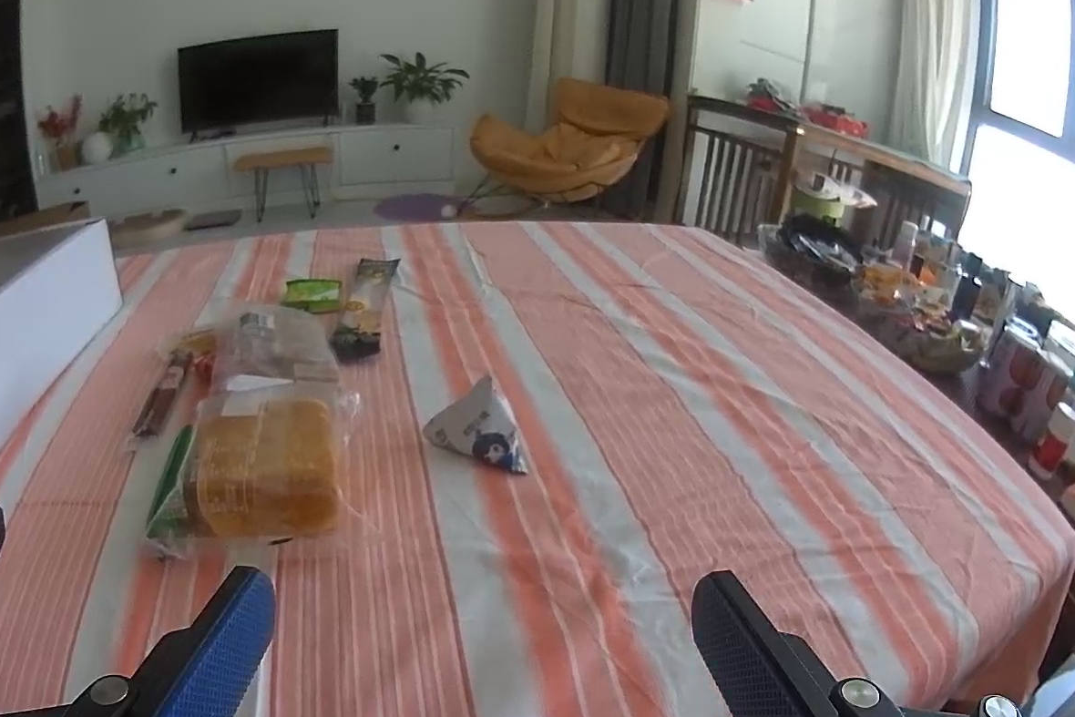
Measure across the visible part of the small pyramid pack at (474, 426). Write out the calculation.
Real size: about 5.6 cm
Opposite edges: (453, 401), (513, 474)
Apparent size = sqrt((513 - 453)^2 + (474 - 401)^2) = 94 px
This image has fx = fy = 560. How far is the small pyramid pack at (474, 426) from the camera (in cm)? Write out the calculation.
Distance from the camera = focal length * real size / apparent size = 560 * 5.6 / 94 = 33.4 cm
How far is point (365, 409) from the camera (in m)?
0.379
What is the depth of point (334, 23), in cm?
236.7
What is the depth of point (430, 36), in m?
2.520
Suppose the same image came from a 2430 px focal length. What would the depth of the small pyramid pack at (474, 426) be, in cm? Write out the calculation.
Distance from the camera = focal length * real size / apparent size = 2430 * 5.6 / 94 = 144.8 cm
